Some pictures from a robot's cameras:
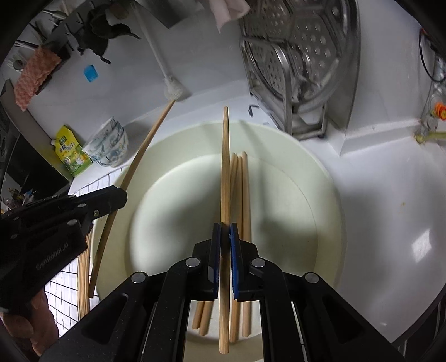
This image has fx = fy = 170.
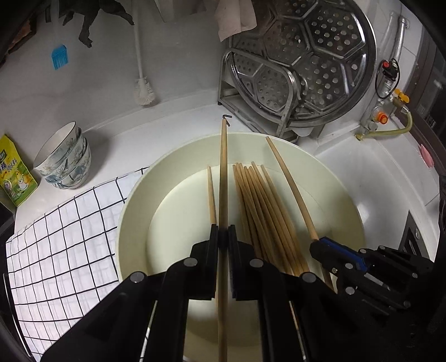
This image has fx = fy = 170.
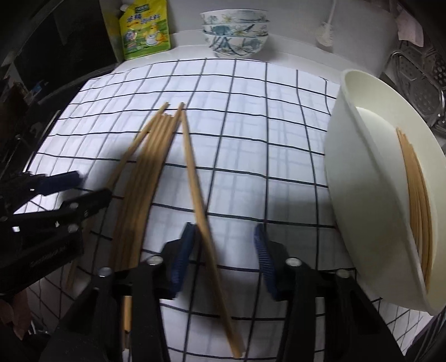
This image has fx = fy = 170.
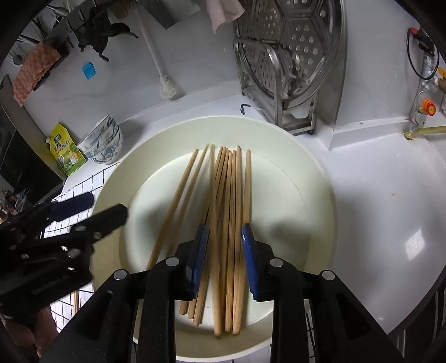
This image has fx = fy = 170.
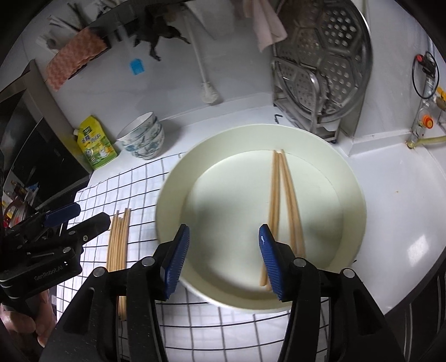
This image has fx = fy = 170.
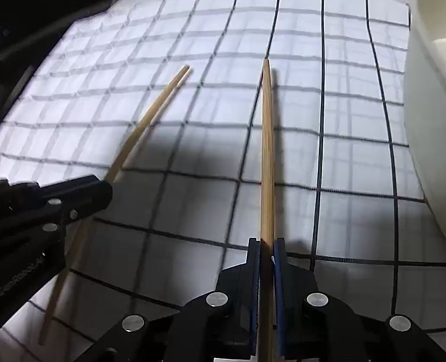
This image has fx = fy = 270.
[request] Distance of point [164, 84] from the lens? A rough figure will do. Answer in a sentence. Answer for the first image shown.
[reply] It's about 35 cm away.
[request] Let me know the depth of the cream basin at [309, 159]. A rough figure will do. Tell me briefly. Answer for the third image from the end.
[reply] Estimated at 16 cm.
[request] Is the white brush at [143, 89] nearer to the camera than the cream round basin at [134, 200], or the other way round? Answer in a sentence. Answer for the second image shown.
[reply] Pretty sure it's the cream round basin.
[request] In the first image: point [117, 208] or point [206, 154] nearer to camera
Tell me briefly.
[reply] point [117, 208]
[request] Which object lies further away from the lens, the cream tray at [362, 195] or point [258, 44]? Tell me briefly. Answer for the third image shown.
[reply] Point [258, 44], by depth.
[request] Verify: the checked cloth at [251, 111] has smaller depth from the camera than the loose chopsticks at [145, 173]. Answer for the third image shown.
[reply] no
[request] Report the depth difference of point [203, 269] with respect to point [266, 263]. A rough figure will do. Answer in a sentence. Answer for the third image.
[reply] I'd say 3 cm.
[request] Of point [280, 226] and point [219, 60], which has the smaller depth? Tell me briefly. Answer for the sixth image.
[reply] Point [280, 226], I think.
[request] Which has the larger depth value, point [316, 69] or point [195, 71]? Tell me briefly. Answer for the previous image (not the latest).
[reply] Point [195, 71].
